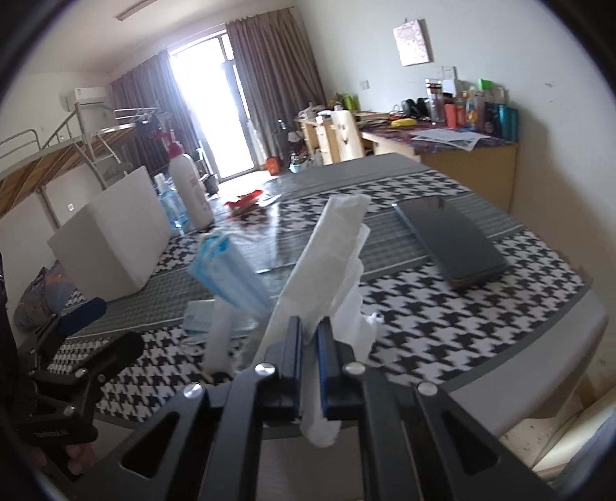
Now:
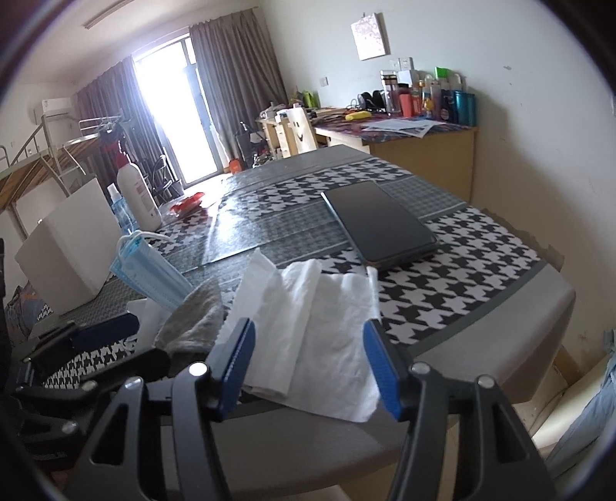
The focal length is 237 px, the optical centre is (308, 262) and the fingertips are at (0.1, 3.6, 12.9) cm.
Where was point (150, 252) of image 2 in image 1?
[237, 255]
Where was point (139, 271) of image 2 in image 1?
[225, 274]
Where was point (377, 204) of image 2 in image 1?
[452, 221]
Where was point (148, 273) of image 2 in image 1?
[232, 277]
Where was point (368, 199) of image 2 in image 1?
[444, 215]
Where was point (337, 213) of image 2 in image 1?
[415, 227]
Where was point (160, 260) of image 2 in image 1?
[245, 264]
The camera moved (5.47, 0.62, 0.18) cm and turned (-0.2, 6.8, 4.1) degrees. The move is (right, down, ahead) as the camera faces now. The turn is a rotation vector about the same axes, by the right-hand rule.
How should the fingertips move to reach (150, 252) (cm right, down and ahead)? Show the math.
Match in image 1: (237, 255)
Lens distortion: too large to triangulate
Depth ~ 15.7 cm
Right of the camera ~ -12.6 cm
Down from the camera ~ -0.8 cm
Offset = (right, down, depth) - fingertips = (-12.6, -0.8, 15.7) - (0.1, 3.6, 12.9) = (-12.7, -4.4, 2.8) cm
Between the fingers? no
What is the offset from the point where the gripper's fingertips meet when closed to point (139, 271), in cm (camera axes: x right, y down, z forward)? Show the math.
Match in image 1: (225, 274)
Lens distortion: too large to triangulate
Depth ~ 14.7 cm
Right of the camera ~ -13.0 cm
Down from the camera ~ 0.6 cm
Offset = (right, down, depth) - fingertips = (-13.0, 0.6, 14.7) - (0.1, 3.6, 12.9) = (-13.1, -3.0, 1.8) cm
Between the fingers? no
